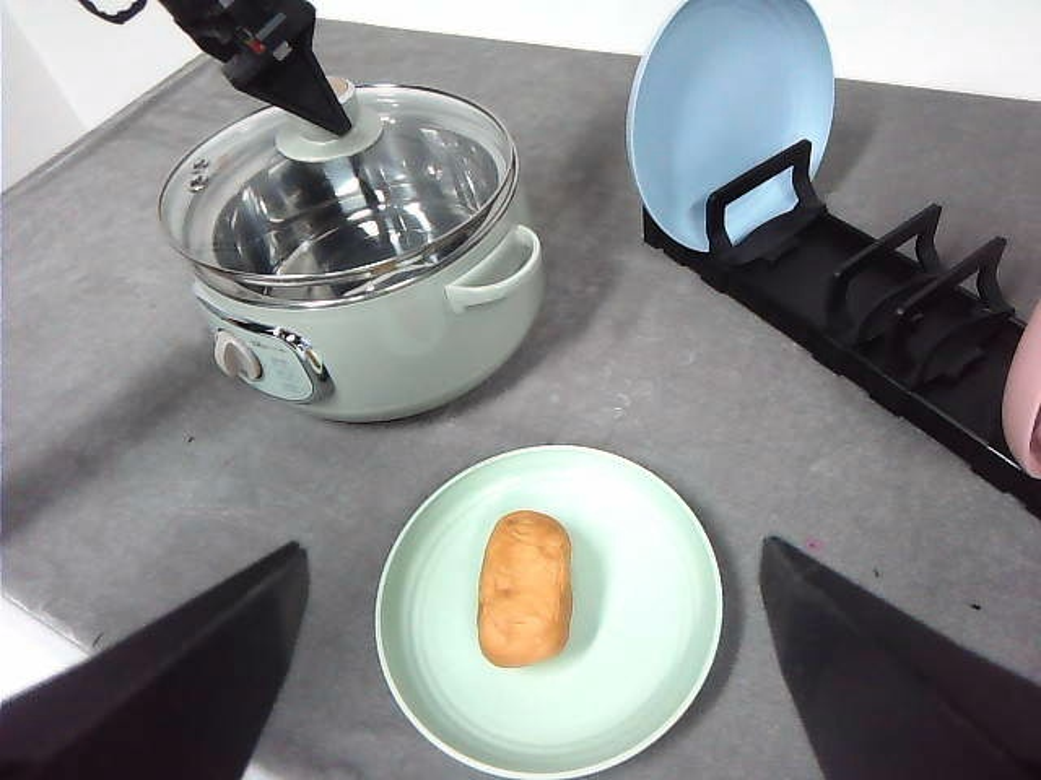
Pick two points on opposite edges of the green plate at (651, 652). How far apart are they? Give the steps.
Actual size ≈ 19.9 cm
Edge pixels: (376, 612), (723, 612)
Apparent size = 723 - 376 = 347 px
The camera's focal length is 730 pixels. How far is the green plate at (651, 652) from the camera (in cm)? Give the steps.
Depth = focal length × actual size / apparent size = 730 × 19.9 / 347 = 41.9 cm
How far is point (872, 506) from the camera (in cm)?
46.0
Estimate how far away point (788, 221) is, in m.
0.604
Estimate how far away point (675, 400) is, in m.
0.532
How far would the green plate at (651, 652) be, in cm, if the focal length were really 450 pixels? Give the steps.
Depth = focal length × actual size / apparent size = 450 × 19.9 / 347 = 25.8 cm
